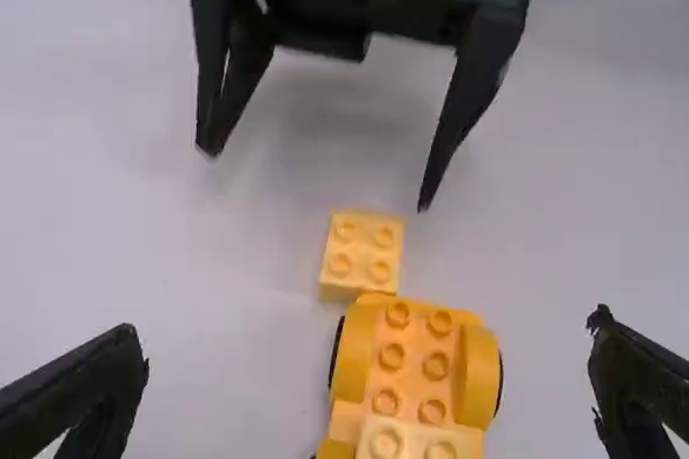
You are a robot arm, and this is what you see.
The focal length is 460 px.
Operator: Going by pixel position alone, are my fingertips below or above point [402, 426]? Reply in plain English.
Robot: The fingertips appear above point [402, 426] in the shot.
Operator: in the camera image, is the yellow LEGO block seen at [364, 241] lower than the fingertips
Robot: No.
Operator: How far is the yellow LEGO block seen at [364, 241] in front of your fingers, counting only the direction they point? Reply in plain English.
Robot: The approach-axis offset between the TCP and the yellow LEGO block seen at [364, 241] is 9.5 cm.
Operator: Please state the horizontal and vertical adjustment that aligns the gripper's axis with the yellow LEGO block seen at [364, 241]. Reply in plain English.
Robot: The alignment correction needed for the yellow LEGO block seen at [364, 241] in the gripper frame is 0.1 cm to the left and 3.7 cm down.
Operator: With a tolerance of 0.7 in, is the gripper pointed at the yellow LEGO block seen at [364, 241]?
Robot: no
